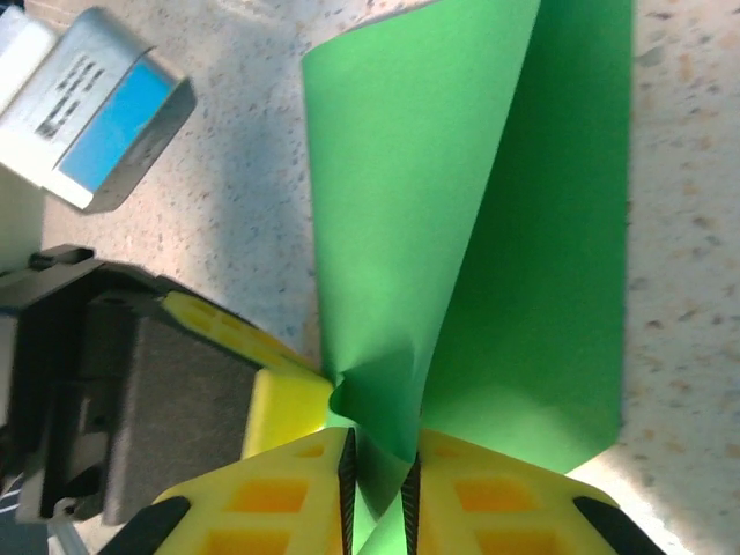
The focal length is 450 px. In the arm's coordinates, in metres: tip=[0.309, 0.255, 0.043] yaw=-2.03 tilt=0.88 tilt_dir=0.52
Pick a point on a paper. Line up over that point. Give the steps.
Paper: at (409, 93)
Spot straight below the gripper: (378, 450)
Offset right in the picture ≈ -0.018 m (as if seen from straight overhead; perspective puts the point's pixel right of the landing spot)
Offset up in the picture ≈ 0.087 m
Picture right, in the arm's axes = (cos(yaw), sin(yaw)) = (cos(-2.03), sin(-2.03)) = (-0.443, -0.896)
Picture up, in the arm's axes = (-sin(yaw), cos(yaw)) = (0.896, -0.443)
Move = offset right · picture right + offset up · picture up = -0.018 · (-0.443, -0.896) + 0.087 · (0.896, -0.443) = (0.086, -0.022) m
Target = tip + move = (0.309, 0.255) + (0.086, -0.022) = (0.395, 0.233) m
Length of the move = √(0.086² + (-0.022)²) = 0.089 m
Already lined up (within 0.02 m)? 0.089 ≥ 0.02, so no
